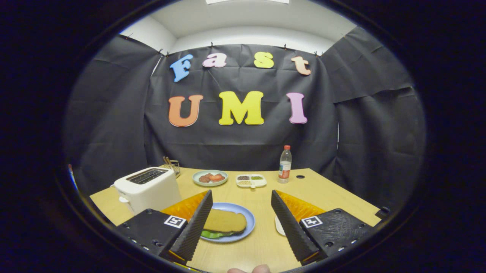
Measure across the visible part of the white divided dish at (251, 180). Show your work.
Physical span ≈ 16.8 cm
Edge pixels: (235, 181), (266, 181)
Span in the image = 266 - 235 = 31 px
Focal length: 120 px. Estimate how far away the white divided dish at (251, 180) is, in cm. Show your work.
Depth = focal length · physical span / span in the image = 120 · 16.8 / 31 = 65.0 cm
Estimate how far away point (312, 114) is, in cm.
93.5
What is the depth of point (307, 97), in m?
0.910
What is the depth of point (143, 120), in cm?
81.4
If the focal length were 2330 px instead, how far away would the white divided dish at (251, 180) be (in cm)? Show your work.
Depth = focal length · physical span / span in the image = 2330 · 16.8 / 31 = 1262.7 cm
